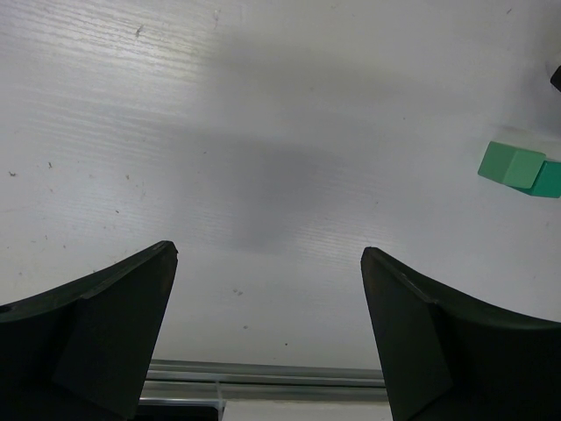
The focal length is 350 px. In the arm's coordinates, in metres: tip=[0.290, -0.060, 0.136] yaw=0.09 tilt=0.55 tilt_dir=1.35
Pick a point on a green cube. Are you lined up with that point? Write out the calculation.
Green cube: at (511, 166)
Going straight down, the gripper lands at: (243, 179)
Gap right in the image ≈ 0.207 m
Gap up in the image ≈ 0.010 m
Image right, in the arm's axes = (cos(yaw), sin(yaw)) = (cos(0.09), sin(0.09)) = (0.996, 0.090)
Image up, in the arm's axes = (-sin(yaw), cos(yaw)) = (-0.090, 0.996)
Move = gap right × image right + gap up × image up = 0.207 × (0.996, 0.090) + 0.010 × (-0.090, 0.996) = (0.205, 0.029) m
New position = tip + move = (0.290, -0.060) + (0.205, 0.029) = (0.495, -0.031) m
Distance to move = √(0.205² + 0.029²) = 0.207 m
Lined up (within 0.02 m)? 0.207 ≥ 0.02, so no
